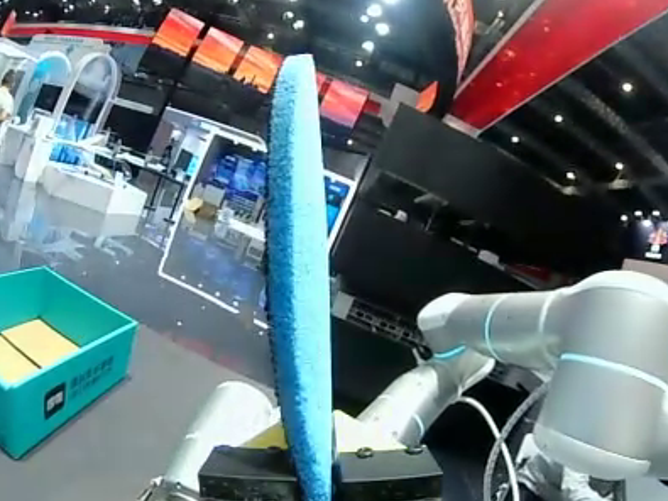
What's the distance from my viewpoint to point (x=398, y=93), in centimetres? Around 620.4 centimetres.
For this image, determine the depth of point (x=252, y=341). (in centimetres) Around 335.1 centimetres.
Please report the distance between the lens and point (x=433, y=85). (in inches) Roughly 222.7 inches from the viewpoint.
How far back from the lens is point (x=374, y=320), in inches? Point (x=374, y=320) sits about 91.7 inches away.
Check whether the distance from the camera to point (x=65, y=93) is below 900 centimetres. Yes
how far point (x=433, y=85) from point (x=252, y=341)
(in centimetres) Around 510.9 centimetres.
